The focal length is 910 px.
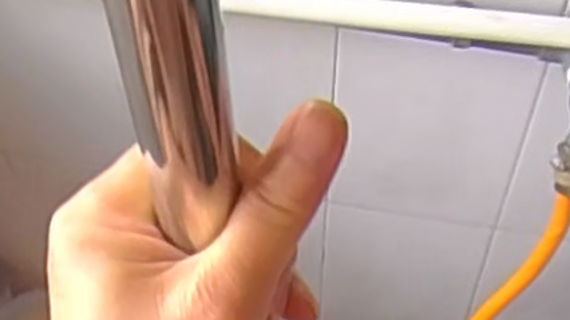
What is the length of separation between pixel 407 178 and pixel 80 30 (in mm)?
518

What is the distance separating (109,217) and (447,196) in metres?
0.828

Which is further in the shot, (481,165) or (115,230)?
(481,165)

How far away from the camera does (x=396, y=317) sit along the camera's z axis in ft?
4.759

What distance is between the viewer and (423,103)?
93.0 centimetres

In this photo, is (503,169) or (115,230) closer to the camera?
(115,230)

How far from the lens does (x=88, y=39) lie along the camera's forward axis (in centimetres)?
127.4

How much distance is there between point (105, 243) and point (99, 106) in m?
1.105

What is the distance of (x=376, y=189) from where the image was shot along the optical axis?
3.469 ft

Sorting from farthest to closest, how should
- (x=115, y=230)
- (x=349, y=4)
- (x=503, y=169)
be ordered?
(x=503, y=169), (x=349, y=4), (x=115, y=230)

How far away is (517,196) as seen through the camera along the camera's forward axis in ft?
3.349

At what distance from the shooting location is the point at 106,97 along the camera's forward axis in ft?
4.365

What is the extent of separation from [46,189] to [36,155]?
0.052m

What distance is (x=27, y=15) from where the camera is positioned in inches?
47.96

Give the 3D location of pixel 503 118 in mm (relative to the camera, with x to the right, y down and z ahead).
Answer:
(225, -42, 927)

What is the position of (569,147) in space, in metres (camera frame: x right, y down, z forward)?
(0.230, -0.010, 0.728)

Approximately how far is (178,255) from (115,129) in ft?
3.670

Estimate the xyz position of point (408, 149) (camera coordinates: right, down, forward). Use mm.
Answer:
(137, -12, 996)

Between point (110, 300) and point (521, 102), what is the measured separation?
72.5cm

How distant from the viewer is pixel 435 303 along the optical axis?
1420mm

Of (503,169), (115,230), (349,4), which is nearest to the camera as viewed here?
(115,230)

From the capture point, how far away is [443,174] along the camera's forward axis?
40.16 inches
